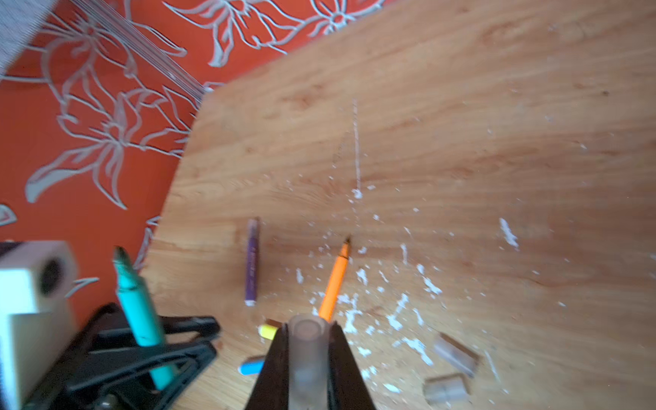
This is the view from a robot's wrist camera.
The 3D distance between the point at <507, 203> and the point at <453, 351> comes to 150 millimetres.
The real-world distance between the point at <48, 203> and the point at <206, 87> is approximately 495 millimetres.
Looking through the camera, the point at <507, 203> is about 280 millimetres away.
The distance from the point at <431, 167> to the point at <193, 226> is 496 millimetres.
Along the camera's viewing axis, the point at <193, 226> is 552 millimetres out.
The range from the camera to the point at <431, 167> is 331 millimetres.
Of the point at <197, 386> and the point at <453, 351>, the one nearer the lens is the point at <453, 351>.
